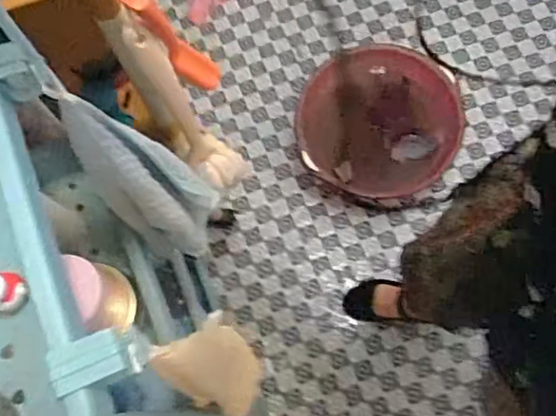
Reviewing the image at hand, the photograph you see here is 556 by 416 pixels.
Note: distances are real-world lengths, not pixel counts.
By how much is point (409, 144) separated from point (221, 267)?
496mm

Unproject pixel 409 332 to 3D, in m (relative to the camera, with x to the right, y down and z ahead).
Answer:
(0.264, 0.251, 1.253)

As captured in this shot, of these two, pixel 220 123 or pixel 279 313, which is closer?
pixel 279 313

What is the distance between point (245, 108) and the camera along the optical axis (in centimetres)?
142.6

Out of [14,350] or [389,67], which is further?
[389,67]

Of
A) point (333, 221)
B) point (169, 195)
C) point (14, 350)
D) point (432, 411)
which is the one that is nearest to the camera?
point (14, 350)

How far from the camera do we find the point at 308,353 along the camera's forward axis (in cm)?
125.3

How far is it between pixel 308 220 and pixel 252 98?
1.061ft

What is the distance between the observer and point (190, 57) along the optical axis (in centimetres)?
70.6

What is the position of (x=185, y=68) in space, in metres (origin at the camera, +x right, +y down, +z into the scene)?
(-0.105, -0.159, 0.704)

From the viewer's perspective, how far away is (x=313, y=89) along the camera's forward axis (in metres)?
1.405

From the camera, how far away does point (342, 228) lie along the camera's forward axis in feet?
4.355

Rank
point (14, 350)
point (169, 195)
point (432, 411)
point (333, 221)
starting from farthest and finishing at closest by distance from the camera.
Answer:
point (333, 221), point (432, 411), point (169, 195), point (14, 350)

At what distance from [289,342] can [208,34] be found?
0.743 meters

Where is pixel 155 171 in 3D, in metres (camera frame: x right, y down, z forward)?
(-0.112, -0.033, 0.564)

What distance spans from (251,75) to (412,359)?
0.728m

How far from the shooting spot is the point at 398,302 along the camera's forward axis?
4.024 ft

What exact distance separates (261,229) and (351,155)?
10.23 inches

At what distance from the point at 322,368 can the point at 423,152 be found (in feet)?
1.707

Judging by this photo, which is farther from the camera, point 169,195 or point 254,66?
point 254,66

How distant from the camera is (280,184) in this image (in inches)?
53.85

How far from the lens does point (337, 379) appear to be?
1.236m

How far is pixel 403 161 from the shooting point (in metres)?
1.375
